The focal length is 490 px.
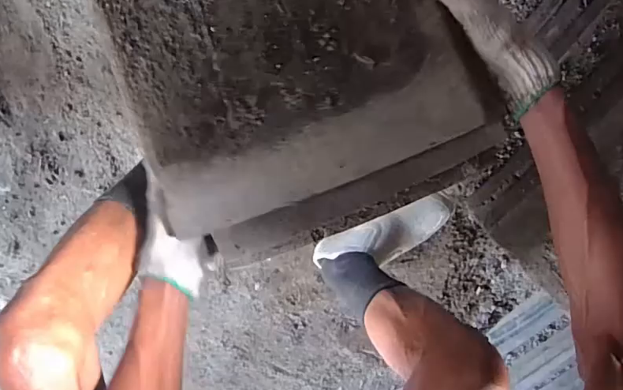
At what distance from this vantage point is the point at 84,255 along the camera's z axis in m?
0.43

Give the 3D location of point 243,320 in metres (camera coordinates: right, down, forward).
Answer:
(-0.137, 0.273, 1.021)

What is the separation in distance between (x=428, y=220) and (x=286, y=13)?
453 mm

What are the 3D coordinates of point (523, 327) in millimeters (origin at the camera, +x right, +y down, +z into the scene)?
(433, 281, 895)

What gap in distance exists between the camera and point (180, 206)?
45.3 centimetres

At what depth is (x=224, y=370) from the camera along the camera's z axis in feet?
3.74

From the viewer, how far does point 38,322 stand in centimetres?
34.7

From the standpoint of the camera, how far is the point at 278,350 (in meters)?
1.07

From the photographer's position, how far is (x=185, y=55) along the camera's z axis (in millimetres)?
410

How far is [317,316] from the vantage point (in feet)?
3.23

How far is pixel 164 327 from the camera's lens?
435 millimetres

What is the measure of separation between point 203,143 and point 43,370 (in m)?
0.24

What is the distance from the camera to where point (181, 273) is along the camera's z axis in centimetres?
48.0

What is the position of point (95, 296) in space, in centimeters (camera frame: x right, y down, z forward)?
(-19.9, 10.3, 42.3)

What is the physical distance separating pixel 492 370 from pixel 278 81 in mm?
314
